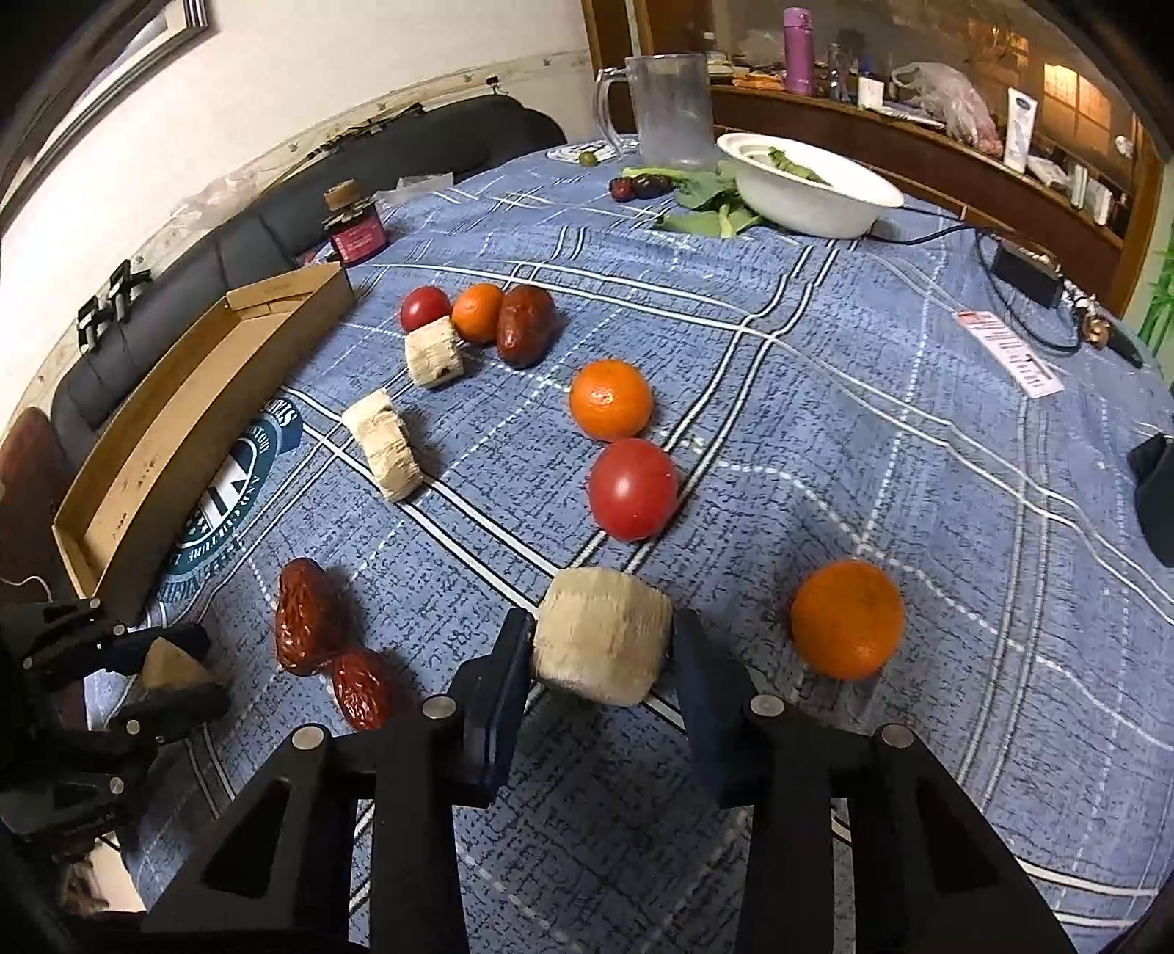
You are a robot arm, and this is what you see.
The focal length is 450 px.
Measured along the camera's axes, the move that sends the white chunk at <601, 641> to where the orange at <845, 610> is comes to 63 mm to the right, 4 mm up and 1 mm forward.
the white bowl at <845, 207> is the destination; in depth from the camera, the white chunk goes farther
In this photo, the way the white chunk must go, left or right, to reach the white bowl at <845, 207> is right.
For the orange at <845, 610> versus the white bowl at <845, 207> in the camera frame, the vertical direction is down.
